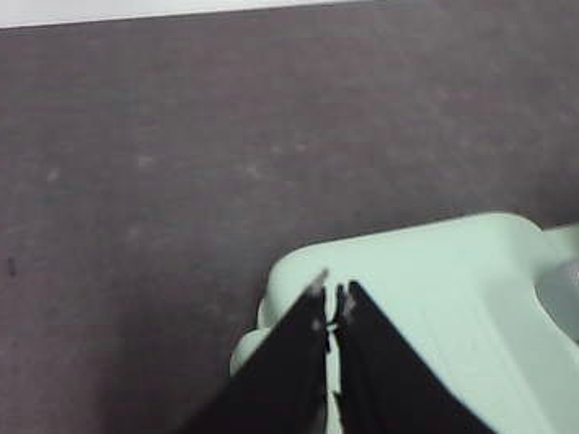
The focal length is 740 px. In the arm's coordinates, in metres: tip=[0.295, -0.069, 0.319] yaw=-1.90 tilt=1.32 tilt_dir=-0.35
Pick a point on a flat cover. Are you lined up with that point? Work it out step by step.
Flat cover: pixel (452, 309)
Going straight down, the gripper lands: below the picture
Gap right in the picture ≈ 0.072 m
Gap up in the picture ≈ 0.169 m
Picture right, in the arm's axes = (cos(yaw), sin(yaw)) = (cos(-1.90), sin(-1.90)) = (-0.323, -0.946)
Picture up, in the arm's axes = (-sin(yaw), cos(yaw)) = (0.946, -0.323)
Move = gap right * picture right + gap up * picture up = 0.072 * (-0.323, -0.946) + 0.169 * (0.946, -0.323) = (0.137, -0.123) m
Target = tip + move = (0.295, -0.069) + (0.137, -0.123) = (0.432, -0.192) m
Distance to move = sqrt(0.137^2 + (-0.123)^2) = 0.184 m
Lined up (within 0.02 m)? 0.184 >= 0.02, so no
